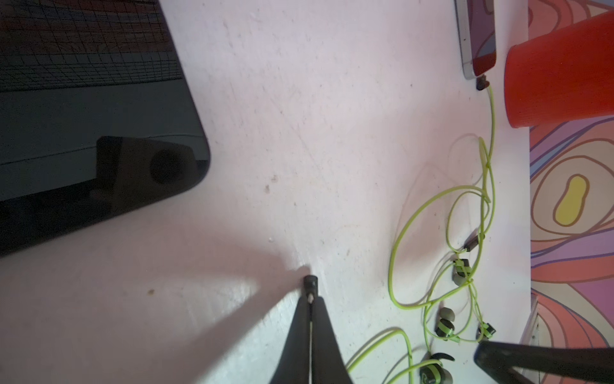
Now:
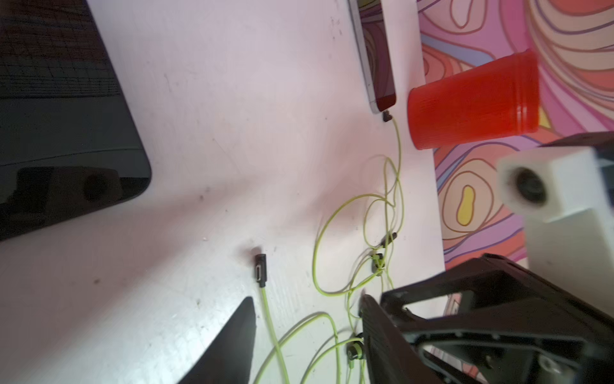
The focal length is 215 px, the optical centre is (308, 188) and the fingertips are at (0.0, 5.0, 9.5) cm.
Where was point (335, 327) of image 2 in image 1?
[409, 345]
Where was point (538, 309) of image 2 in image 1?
out of view
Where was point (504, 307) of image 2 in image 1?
out of view
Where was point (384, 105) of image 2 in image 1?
[481, 67]
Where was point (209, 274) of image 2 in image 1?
[275, 282]
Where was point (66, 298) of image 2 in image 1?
[117, 312]
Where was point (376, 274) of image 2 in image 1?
[461, 286]
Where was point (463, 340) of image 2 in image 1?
out of view
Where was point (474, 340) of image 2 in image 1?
out of view
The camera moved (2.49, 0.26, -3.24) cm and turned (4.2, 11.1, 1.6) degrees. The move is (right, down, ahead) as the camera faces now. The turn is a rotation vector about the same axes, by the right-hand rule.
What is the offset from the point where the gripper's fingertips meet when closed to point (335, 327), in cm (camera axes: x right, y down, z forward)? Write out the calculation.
Match in image 1: (409, 345)
Lens distortion: small
Without the rotation = (409, 345) rotated by (-4.2, -11.1, -1.6) degrees = (370, 356)
Shift in x = 370 − 335 = 35 px
Pixels from centre = 370 − 308 = 62 px
Depth = (focal length × move right − pixels from centre × move ahead) / shift = (215 × 2.49 − 62 × (-3.24)) / 35 = (535.35 − (-200.88)) / 35 = 736.23 / 35 = 21.0 cm
Right of the camera ≈ 2.7 cm
Down from the camera ≈ 12.7 cm
From the fingertips = (right, down, depth) − fingertips = (2.7, 12.7, 21.0) − (0.0, 5.0, 9.5) = (2.7, 7.7, 11.5) cm
Would the fingertips close on that exact spot? no
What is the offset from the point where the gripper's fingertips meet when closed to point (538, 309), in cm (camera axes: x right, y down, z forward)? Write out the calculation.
Match in image 1: out of view, so can't triangulate
Depth ≈ 11.0 cm
Right of the camera ≈ 11.9 cm
Down from the camera ≈ 5.8 cm
From the fingertips = (right, down, depth) − fingertips = (11.9, 5.8, 11.0) − (0.0, 5.0, 9.5) = (11.9, 0.8, 1.5) cm
Would the fingertips close on that exact spot? no
